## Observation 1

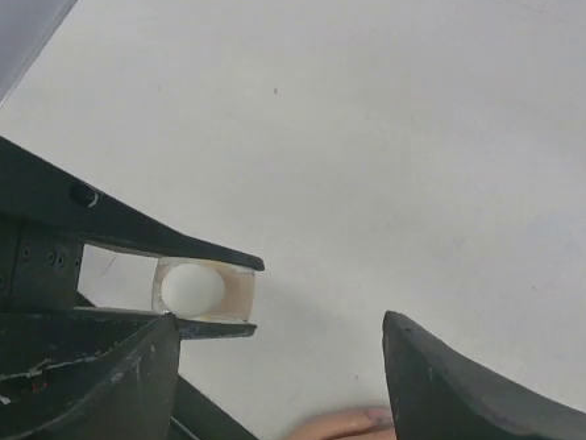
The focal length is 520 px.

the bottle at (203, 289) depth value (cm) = 18
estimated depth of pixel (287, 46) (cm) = 52
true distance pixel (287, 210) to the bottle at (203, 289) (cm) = 29
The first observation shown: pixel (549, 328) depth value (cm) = 39
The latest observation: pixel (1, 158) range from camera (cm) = 14
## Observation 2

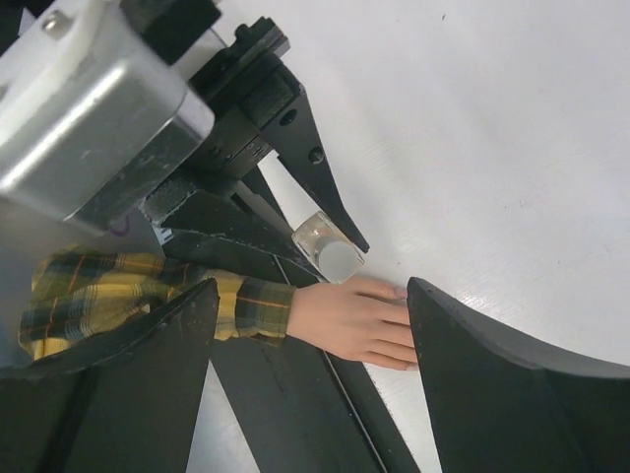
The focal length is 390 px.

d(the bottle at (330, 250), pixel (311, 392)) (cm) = 30
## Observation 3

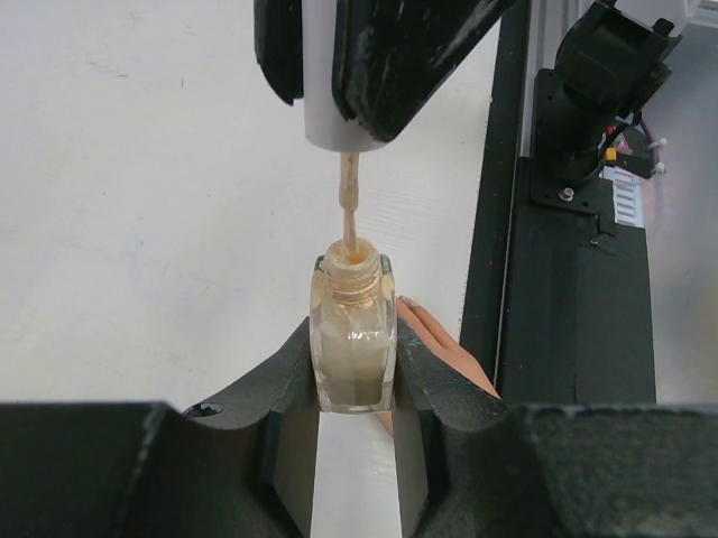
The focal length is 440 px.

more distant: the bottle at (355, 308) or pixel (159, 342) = pixel (159, 342)
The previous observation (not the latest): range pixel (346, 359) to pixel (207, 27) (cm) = 37
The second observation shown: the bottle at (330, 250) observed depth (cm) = 19
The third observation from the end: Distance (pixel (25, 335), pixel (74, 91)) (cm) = 50
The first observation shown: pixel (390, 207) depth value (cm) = 45
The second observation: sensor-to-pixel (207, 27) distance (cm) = 8
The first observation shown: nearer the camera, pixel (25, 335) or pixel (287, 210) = pixel (25, 335)
